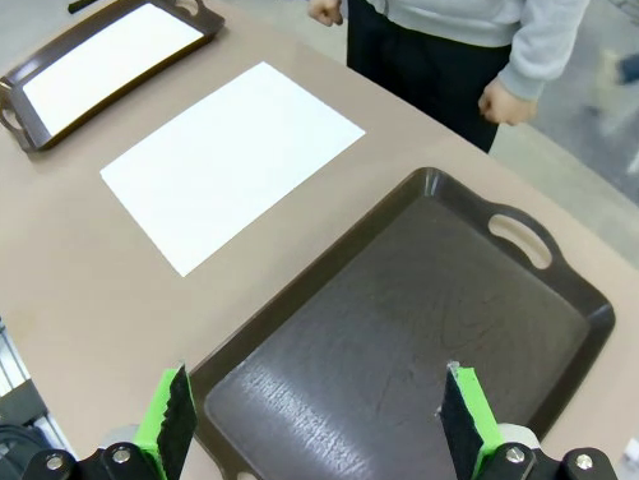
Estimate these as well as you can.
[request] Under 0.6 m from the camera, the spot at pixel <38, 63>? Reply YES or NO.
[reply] NO
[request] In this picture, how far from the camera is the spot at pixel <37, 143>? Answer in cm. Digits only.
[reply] 62.0
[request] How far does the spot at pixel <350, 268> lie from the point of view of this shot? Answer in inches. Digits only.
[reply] 19.3
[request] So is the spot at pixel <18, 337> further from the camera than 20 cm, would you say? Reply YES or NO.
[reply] YES
